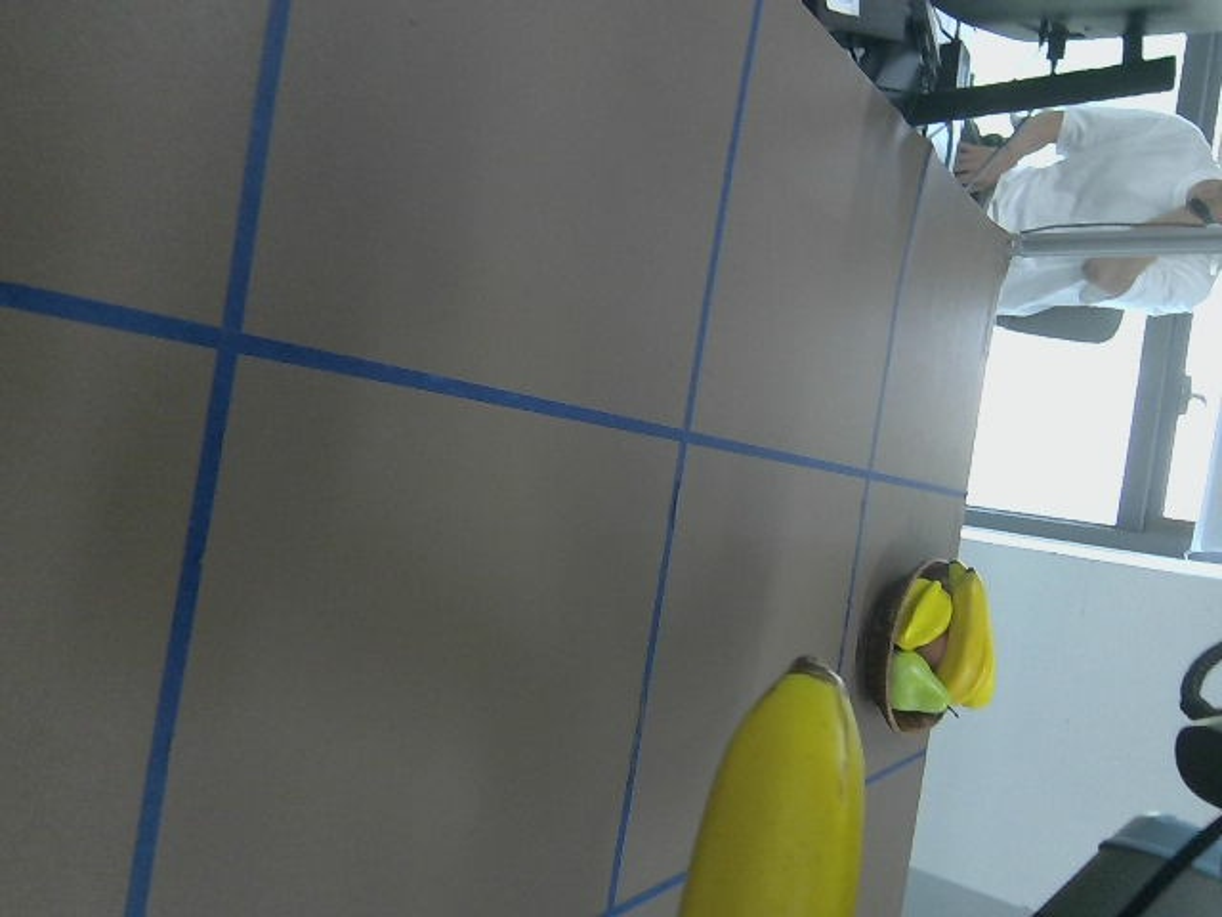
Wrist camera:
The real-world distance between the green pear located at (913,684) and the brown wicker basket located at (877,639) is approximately 6.8 cm.
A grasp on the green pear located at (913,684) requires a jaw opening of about 6.2 cm.
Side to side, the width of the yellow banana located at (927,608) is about 6.1 cm.
